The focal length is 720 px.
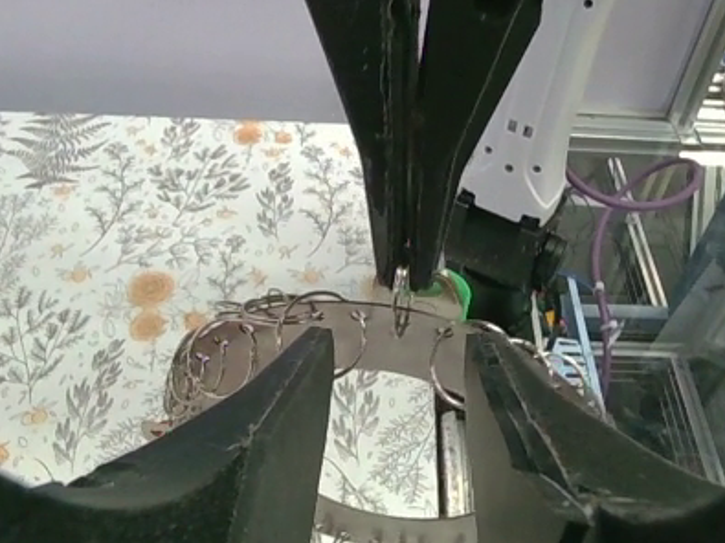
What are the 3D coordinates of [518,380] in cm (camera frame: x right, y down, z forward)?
(2.4, 1.7, 10.8)

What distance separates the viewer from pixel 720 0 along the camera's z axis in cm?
70.0

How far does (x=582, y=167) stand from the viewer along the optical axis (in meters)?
0.769

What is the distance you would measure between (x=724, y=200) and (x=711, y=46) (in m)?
0.168

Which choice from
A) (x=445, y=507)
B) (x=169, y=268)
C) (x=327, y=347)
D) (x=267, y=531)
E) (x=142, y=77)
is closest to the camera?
(x=267, y=531)

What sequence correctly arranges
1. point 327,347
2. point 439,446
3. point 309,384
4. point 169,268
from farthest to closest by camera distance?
point 169,268
point 439,446
point 327,347
point 309,384

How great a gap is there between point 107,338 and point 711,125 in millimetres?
693

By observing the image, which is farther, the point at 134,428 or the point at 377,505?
the point at 134,428

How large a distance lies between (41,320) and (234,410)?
1.857 ft

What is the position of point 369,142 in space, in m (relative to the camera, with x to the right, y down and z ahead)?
(0.002, -0.026, 0.144)

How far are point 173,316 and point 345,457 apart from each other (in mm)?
196

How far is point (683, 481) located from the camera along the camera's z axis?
0.234ft

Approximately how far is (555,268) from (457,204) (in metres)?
0.086

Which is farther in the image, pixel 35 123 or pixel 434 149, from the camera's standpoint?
pixel 35 123

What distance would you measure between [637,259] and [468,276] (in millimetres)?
219

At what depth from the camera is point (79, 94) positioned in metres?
0.834

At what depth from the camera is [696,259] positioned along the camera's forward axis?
2.210ft

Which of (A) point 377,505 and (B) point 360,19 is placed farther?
(A) point 377,505

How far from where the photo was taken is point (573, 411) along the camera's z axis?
0.315ft

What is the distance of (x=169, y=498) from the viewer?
62mm

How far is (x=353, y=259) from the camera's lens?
25.97 inches

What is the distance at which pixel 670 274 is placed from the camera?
659 millimetres

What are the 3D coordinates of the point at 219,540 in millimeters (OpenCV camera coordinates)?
(-13, 25, 68)
